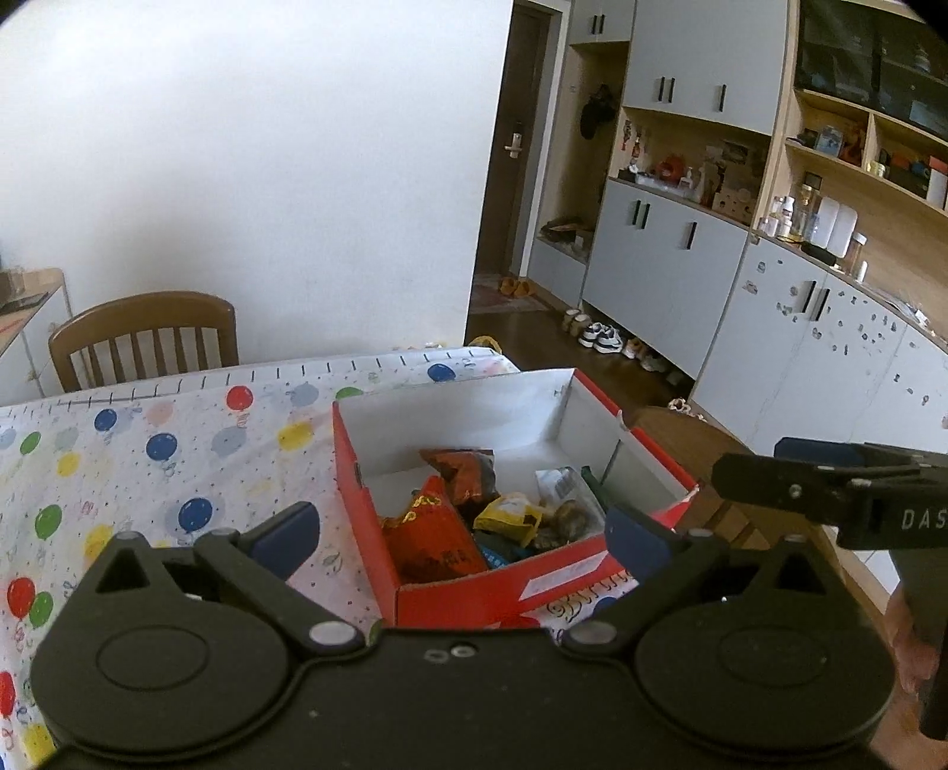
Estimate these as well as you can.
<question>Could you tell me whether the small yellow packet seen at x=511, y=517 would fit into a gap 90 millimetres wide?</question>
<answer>Yes</answer>
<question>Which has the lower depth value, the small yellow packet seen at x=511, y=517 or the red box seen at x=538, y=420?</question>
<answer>The small yellow packet is closer.</answer>
